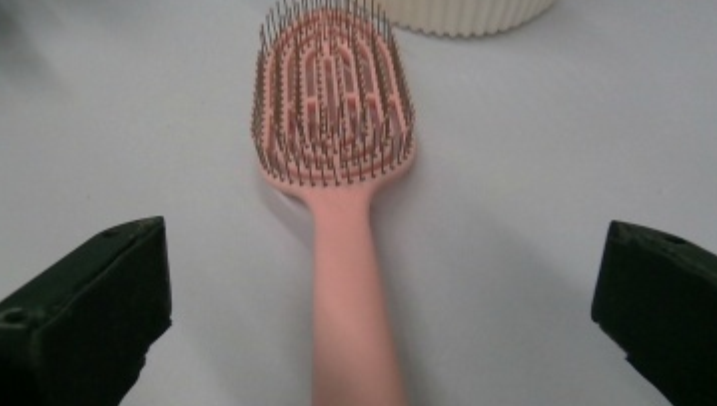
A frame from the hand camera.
**Distance between the spot at pixel 358,389 and the spot at pixel 14,39 please
In cm, please. Roughly is fine.**
31cm

**I need the actual distance from the spot at pixel 454,329 to the spot at pixel 90,143, not the on-screen one. In cm, please. Roughly is fine.**
19cm

**Can you tell how far the spot at pixel 358,389 is from the camera in cm? Roughly is fine.**
12cm

**Which is the more faraway one, the spot at pixel 48,65 or the spot at pixel 278,343?**
The spot at pixel 48,65

**How far does the camera sit from the spot at pixel 14,39 in cm? Roughly is fine.**
27cm

